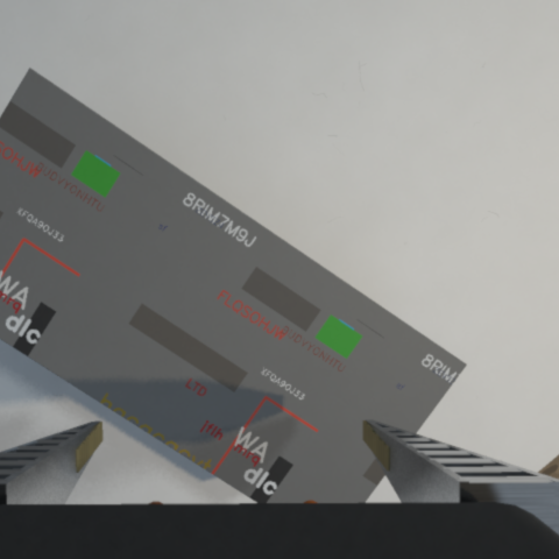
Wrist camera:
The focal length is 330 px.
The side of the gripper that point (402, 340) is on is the right.
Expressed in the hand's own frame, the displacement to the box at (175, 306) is 2.8 centimetres left, 4.7 centimetres up and 2.9 centimetres forward.
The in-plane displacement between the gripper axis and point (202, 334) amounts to 1.5 centimetres left and 3.3 centimetres up.
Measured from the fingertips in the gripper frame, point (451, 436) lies 16.3 centimetres right, 5.8 centimetres down and 11.2 centimetres forward.
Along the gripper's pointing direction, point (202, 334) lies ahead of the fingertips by 2.9 centimetres.
